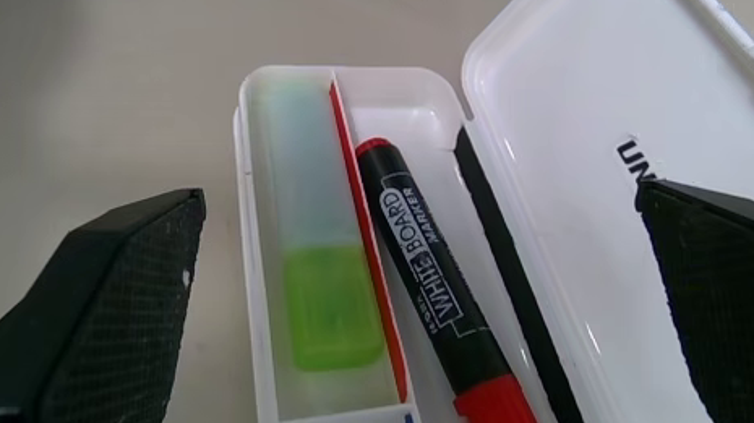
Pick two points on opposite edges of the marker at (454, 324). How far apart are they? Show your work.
Actual size: about 1.6 cm
Opposite edges: (430, 337), (481, 311)
Size in pixels = sqrt((481 - 430)^2 + (337 - 311)^2) = 57 px
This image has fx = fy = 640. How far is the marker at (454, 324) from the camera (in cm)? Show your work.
Distance from the camera = focal length * actual size / size in pixels = 640 * 1.6 / 57 = 18.0 cm
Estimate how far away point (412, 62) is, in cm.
27.8
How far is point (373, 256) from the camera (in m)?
0.19
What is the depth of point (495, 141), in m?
0.23
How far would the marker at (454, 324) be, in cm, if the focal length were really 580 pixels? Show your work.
Distance from the camera = focal length * actual size / size in pixels = 580 * 1.6 / 57 = 16.3 cm
